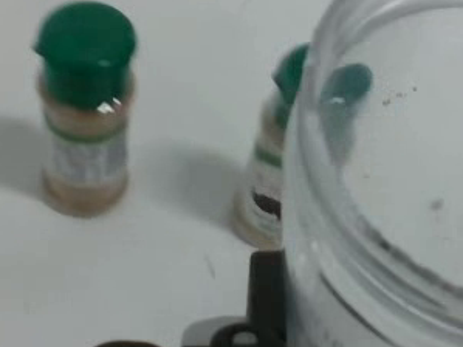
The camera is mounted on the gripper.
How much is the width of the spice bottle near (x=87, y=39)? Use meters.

0.033

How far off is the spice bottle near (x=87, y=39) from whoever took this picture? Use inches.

13.6

